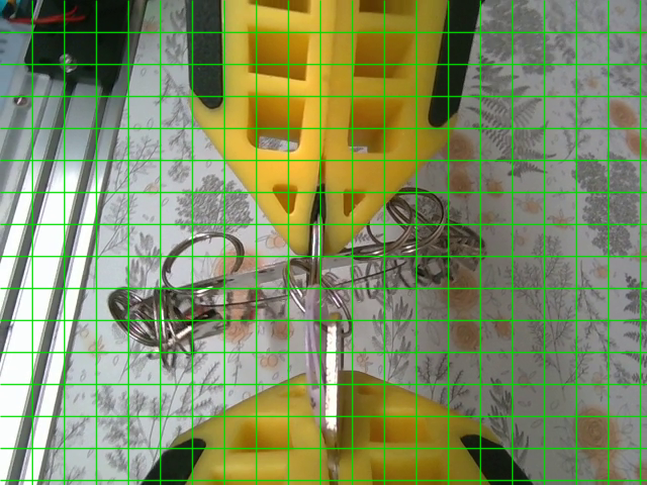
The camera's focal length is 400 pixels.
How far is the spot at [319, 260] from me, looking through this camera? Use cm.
8.2
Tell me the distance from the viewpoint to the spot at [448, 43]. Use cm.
7.1
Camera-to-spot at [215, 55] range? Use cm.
6.9
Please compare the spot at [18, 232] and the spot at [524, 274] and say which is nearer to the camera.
spot at [18, 232]
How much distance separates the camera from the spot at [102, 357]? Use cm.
28.6
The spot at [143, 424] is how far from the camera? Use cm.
27.8
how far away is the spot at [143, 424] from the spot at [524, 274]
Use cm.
34.9
